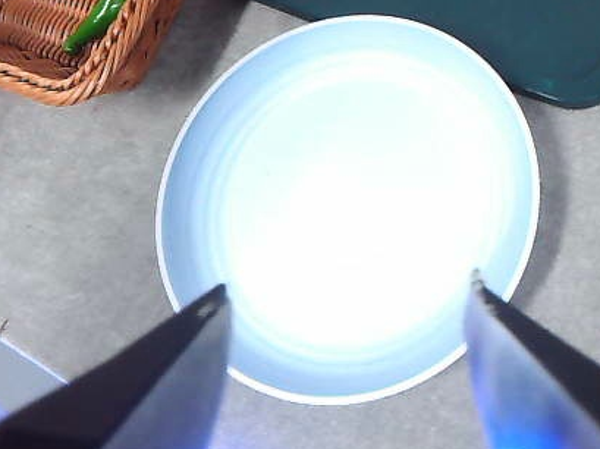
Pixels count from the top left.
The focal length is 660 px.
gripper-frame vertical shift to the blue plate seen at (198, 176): down 6.6 centimeters
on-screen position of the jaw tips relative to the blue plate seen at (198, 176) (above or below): below
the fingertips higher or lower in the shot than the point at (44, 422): higher
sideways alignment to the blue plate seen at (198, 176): left 8.5 centimeters
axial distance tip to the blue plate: 23.6 centimeters
